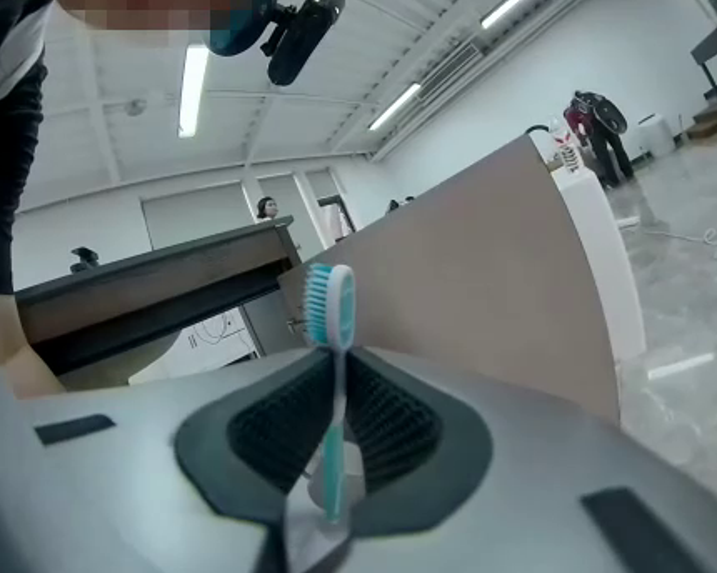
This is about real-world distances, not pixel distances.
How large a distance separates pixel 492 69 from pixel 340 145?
310.6cm

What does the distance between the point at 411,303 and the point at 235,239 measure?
26.7cm

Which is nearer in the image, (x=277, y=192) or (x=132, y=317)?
(x=132, y=317)

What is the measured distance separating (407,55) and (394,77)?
0.374 meters

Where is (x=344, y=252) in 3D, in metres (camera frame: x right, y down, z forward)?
(-0.015, -0.036, 0.270)

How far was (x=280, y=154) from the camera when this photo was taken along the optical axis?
3.681 m

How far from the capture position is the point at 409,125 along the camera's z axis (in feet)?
13.689

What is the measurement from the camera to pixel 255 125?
276.1 cm

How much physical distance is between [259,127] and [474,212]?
353.7 cm

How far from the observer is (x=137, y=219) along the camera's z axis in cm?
251.9

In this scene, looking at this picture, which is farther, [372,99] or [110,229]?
[372,99]

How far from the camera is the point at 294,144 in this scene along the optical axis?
377.4cm

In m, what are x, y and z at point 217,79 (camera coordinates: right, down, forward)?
(-1.452, -2.053, 1.770)

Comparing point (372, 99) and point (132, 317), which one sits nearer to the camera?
point (132, 317)

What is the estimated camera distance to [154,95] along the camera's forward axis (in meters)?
1.351

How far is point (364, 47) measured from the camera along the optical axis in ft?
7.073

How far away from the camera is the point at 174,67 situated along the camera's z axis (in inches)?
53.92
